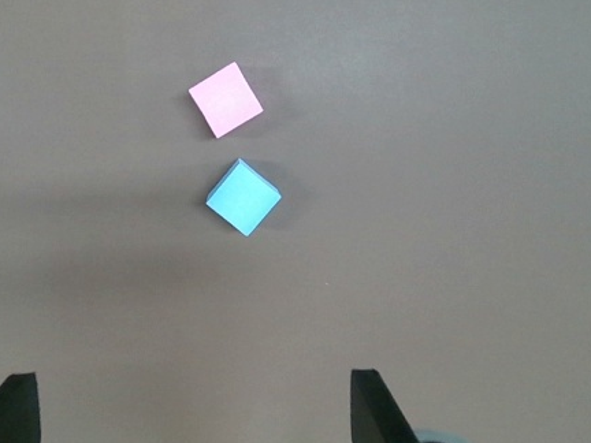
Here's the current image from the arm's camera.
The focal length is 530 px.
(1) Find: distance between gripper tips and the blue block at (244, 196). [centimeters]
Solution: 42.9 cm
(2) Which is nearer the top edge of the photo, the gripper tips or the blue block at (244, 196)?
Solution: the blue block at (244, 196)
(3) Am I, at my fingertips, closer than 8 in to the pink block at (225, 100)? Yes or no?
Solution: no
